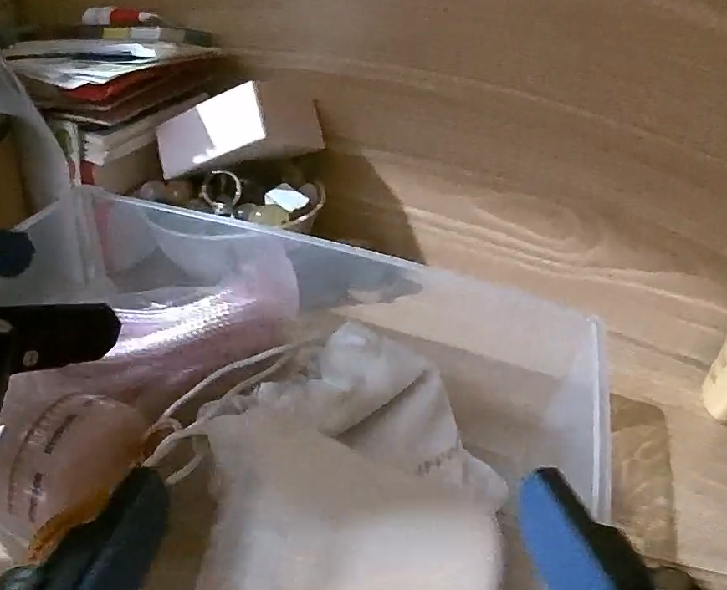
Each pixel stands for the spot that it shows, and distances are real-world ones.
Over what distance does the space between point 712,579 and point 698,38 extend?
0.851 ft

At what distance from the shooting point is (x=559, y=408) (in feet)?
0.659

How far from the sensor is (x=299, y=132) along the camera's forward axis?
283 millimetres

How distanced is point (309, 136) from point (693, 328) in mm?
264

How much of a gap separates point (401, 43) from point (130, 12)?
19.2 centimetres

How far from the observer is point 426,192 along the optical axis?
309 mm

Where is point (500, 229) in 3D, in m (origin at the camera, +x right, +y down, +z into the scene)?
(0.082, -0.040, 0.302)

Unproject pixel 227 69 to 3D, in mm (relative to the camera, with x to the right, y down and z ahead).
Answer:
(-88, -151, 311)

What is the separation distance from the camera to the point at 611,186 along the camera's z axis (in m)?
0.263

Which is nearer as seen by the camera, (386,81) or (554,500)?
(554,500)

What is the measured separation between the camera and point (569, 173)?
0.269 meters

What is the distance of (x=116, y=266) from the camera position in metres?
0.258

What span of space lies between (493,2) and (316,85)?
0.387 feet

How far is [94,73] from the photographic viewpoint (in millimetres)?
221

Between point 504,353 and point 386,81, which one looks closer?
point 504,353

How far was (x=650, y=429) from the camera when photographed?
0.781ft

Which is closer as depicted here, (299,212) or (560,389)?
(560,389)

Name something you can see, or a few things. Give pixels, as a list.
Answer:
- clear container (596,422)
